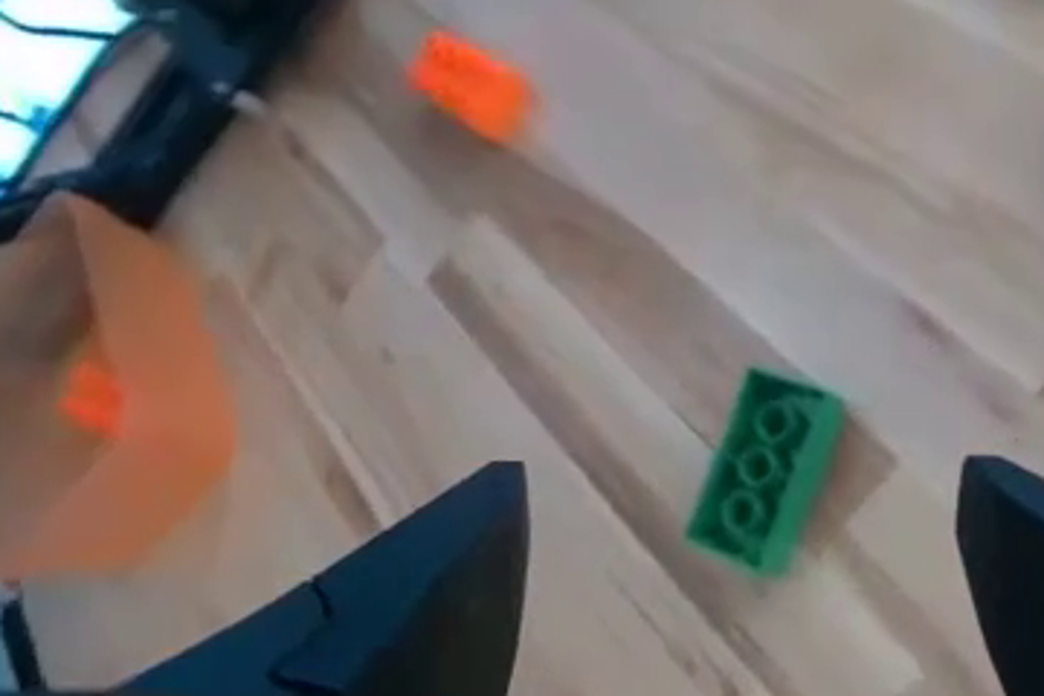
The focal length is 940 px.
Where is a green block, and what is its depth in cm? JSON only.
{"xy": [764, 471], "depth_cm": 32.0}
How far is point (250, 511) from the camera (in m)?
0.465
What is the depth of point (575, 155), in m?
0.422
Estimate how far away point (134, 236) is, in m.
0.532
